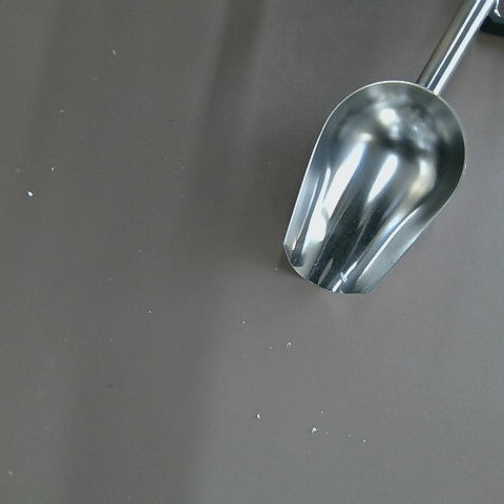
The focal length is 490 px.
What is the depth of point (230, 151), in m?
0.357
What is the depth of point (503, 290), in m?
0.363
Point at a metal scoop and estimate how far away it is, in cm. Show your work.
Location: (386, 165)
Edges: (336, 108), (462, 171)
Apparent size = sqrt((462 - 336)^2 + (171 - 108)^2) = 141 px
True size ≈ 9.4 cm
Distance = focal length * true size / apparent size = 490 * 9.4 / 141 = 32.7 cm
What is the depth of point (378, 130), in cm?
33.2
